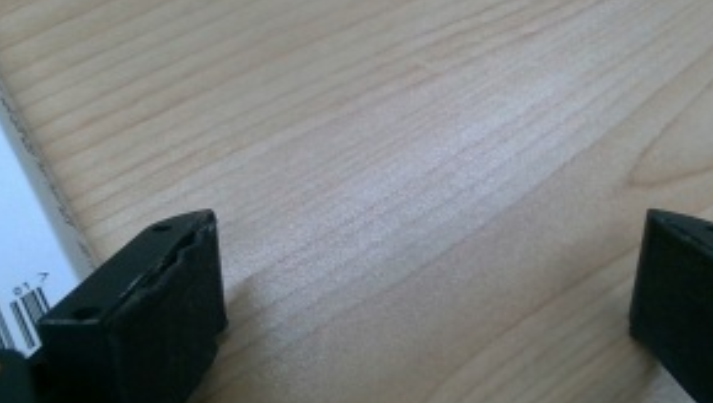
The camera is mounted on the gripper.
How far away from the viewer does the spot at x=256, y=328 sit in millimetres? 103 mm
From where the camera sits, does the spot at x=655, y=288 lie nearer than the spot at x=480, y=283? Yes
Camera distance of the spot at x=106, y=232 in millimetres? 114 mm
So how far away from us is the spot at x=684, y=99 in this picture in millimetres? 126 mm
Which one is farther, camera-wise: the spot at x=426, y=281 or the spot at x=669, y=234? The spot at x=426, y=281
